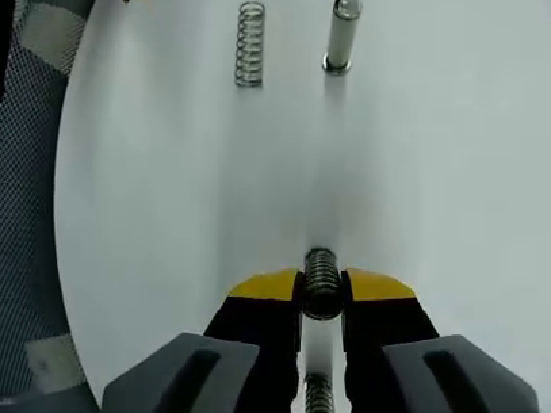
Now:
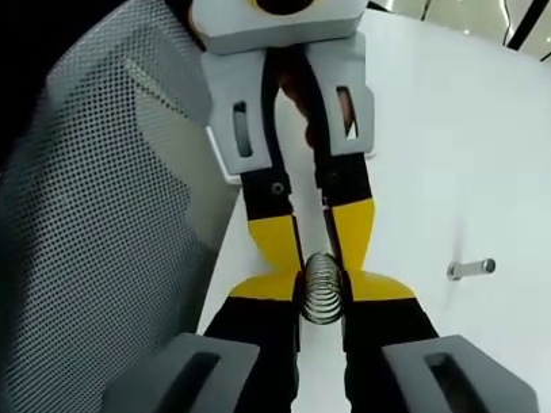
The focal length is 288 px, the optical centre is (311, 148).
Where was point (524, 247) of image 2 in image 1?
[457, 27]
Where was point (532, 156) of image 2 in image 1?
out of view
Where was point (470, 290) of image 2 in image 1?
[371, 83]
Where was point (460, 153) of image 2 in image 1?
out of view
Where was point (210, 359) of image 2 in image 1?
on the gripper
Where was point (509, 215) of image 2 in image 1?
out of view
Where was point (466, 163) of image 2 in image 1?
out of view
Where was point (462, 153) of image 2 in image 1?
out of view
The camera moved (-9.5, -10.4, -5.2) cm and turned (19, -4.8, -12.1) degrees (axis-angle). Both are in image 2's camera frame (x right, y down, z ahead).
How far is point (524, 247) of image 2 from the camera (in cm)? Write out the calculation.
Match in image 1: (457, 27)
Lens distortion: too large to triangulate
Depth: about 22.1 cm
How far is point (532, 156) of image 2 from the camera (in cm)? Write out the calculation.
Match in image 1: out of view, so can't triangulate
Depth: about 26.9 cm
